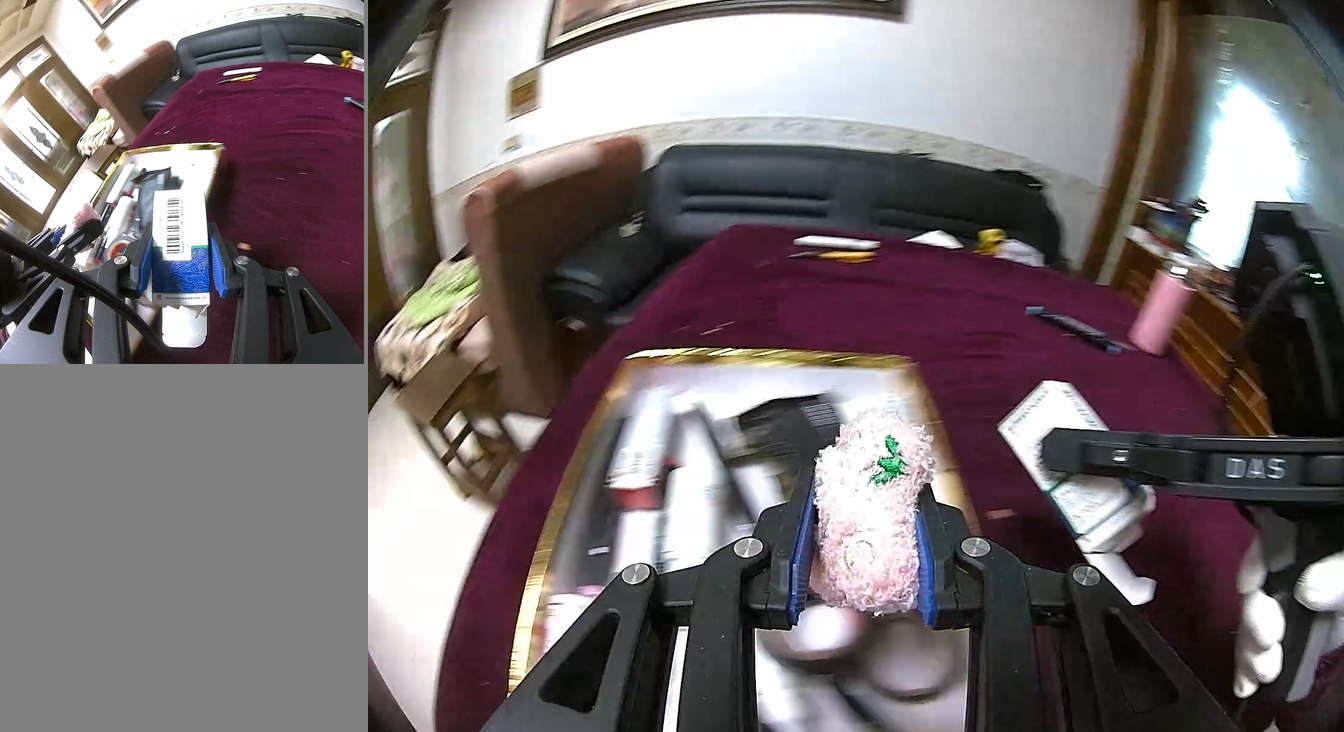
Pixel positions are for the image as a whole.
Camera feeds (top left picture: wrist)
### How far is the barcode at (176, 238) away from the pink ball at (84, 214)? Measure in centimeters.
About 9.0 cm.

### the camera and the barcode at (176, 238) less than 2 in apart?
no

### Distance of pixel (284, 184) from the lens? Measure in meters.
That's 0.197 m.

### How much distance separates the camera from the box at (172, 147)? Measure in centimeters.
Looks like 29.1 cm.

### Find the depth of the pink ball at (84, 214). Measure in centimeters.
13.4 cm.

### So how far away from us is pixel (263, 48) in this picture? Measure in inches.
32.9 in, roughly.

